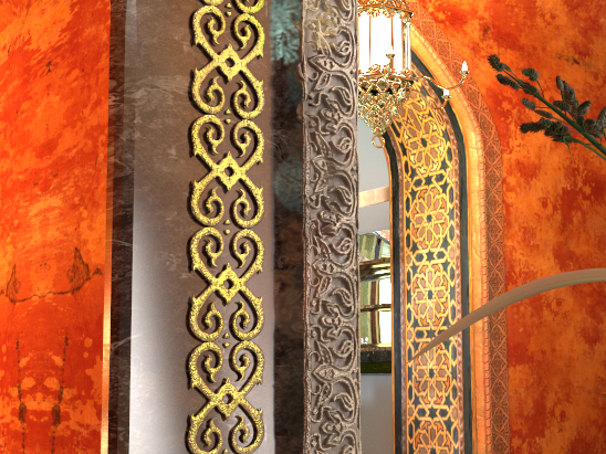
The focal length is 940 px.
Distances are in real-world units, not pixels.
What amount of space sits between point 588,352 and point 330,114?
6187 millimetres

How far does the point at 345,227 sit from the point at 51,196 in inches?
37.5

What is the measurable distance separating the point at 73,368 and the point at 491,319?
5383 mm

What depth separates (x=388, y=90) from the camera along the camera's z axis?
6391mm

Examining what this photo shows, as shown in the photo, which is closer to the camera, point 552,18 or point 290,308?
point 290,308

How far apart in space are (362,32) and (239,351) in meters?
3.66

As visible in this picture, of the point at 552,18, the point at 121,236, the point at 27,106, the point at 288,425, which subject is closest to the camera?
the point at 121,236

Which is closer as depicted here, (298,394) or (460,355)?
(298,394)

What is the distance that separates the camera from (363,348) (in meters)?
9.37

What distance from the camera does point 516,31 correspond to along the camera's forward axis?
840 centimetres

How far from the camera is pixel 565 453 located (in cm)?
816

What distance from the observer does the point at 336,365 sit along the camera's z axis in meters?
3.01

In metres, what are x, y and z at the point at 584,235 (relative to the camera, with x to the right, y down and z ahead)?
(2.66, 0.08, 8.62)

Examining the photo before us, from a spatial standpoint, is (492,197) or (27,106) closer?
(27,106)

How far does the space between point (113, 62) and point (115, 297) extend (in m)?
0.68

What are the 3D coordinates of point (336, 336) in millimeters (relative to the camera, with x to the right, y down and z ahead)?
(118, 348, 3015)

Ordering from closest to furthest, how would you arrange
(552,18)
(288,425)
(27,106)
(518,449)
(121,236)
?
(121,236), (288,425), (27,106), (518,449), (552,18)

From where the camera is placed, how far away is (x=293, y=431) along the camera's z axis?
3.00 m

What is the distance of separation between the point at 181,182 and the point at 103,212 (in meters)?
0.23

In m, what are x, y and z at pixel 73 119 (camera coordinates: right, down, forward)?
(-0.70, -0.33, 3.09)

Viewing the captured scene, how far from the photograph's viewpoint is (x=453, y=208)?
8.07m

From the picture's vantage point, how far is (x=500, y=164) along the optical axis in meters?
8.08

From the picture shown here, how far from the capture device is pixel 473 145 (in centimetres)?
791
